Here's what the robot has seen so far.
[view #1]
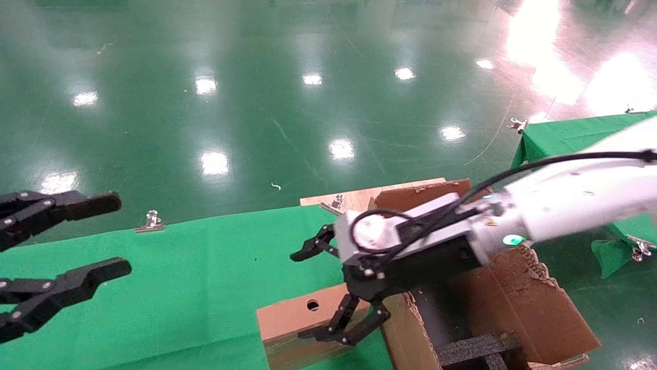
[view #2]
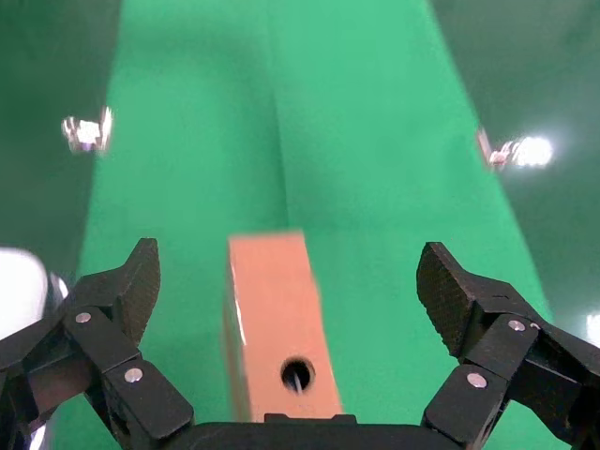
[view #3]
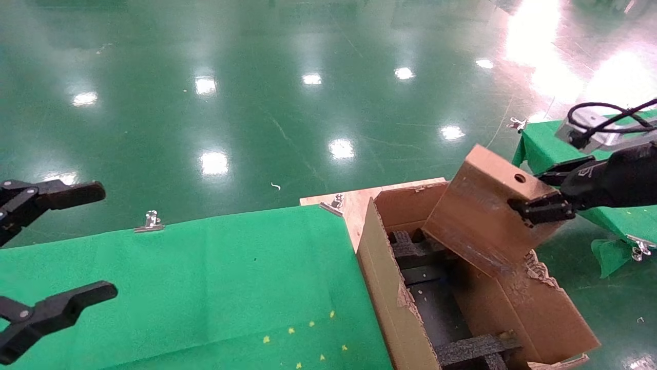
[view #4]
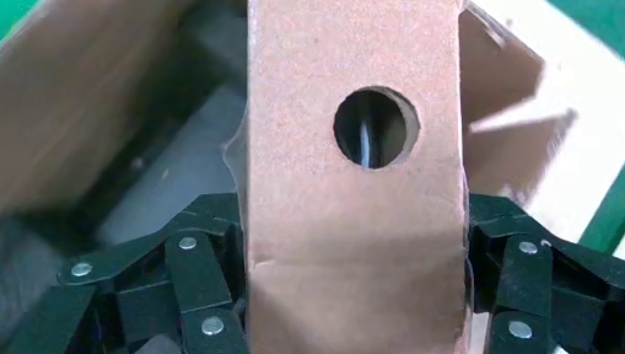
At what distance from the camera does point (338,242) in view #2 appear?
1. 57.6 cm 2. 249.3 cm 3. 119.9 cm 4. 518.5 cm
1.
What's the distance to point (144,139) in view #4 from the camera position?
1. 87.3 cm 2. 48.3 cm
2.
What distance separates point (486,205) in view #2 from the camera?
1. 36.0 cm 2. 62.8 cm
2.
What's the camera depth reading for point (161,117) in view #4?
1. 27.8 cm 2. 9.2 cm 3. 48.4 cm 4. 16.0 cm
3.
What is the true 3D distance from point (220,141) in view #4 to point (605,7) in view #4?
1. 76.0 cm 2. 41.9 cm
2.
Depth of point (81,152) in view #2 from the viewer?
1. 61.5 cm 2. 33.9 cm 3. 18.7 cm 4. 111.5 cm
1.
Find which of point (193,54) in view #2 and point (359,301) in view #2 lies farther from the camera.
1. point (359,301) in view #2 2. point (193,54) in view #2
2.
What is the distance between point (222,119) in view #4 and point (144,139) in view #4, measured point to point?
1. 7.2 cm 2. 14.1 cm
1.
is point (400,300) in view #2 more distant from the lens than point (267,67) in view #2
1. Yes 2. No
2.
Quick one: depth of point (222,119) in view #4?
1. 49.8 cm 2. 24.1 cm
1.
